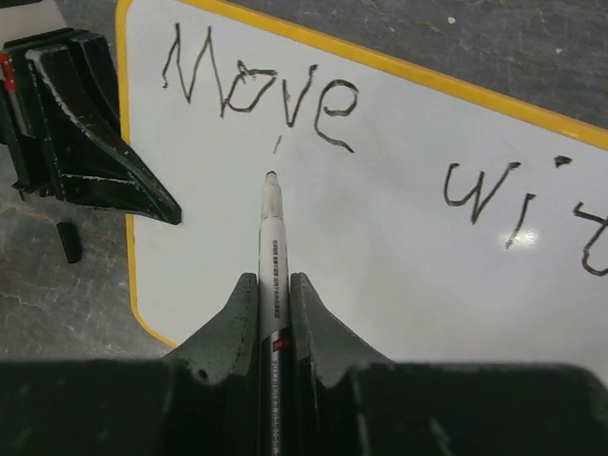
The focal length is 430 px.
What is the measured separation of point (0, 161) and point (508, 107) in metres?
0.482

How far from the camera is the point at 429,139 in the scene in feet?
0.608

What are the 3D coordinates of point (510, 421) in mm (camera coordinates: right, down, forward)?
(15, 14, 31)

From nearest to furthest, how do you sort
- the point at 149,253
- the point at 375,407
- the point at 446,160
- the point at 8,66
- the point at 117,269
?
the point at 375,407, the point at 446,160, the point at 8,66, the point at 149,253, the point at 117,269

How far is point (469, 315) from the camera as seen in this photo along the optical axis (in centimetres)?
22.5

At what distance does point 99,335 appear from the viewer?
392 millimetres

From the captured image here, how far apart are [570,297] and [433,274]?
0.059 meters

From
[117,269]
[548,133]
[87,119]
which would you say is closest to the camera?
[548,133]

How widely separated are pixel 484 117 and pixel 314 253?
0.112m

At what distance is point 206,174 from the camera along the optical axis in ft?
0.812

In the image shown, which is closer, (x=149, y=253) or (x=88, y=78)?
(x=88, y=78)

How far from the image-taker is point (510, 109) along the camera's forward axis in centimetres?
16.7

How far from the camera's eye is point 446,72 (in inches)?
15.95

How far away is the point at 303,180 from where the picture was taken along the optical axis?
22.2 cm

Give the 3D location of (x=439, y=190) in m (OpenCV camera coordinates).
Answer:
(0.060, -0.017, 0.195)

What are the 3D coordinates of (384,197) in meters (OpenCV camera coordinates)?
(0.038, -0.014, 0.208)

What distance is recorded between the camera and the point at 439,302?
0.228 metres

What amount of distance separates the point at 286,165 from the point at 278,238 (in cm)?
8.2

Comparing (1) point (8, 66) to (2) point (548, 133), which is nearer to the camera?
(2) point (548, 133)

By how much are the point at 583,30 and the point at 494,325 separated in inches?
12.85

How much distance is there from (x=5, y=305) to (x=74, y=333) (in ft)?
0.268

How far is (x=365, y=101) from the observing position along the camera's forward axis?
188 millimetres

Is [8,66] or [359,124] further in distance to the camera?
[8,66]
